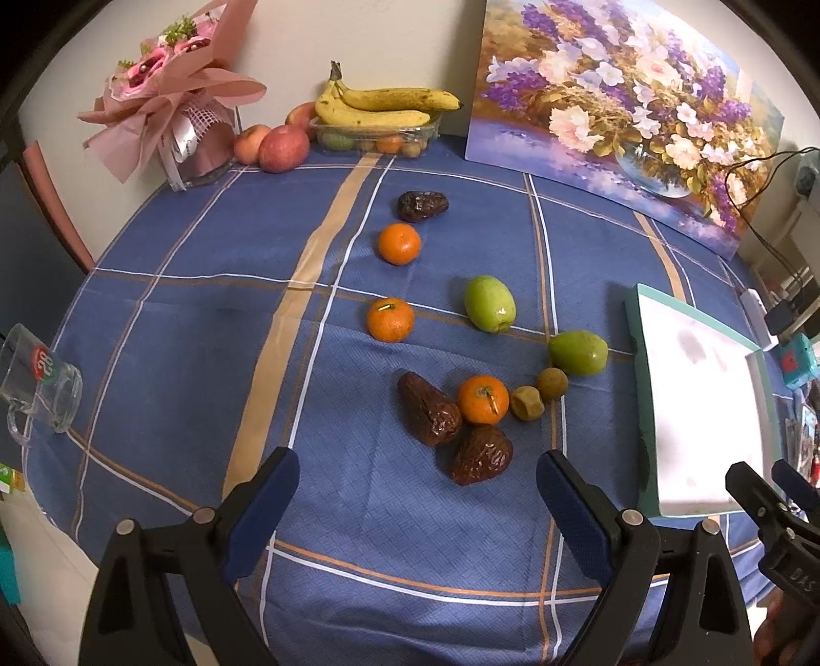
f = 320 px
Q: Suppose a tracker confused the two and placed the tangerine at pixel (391, 317) at the green mango at pixel (579, 352)'s location. In the image, is its error toward the left or right?
[a] right
[b] left
A: a
Q: After a horizontal flip of the picture, would the tangerine at pixel (391, 317) sit further to the left or right than the green mango at pixel (579, 352)?
[a] left
[b] right
A: b
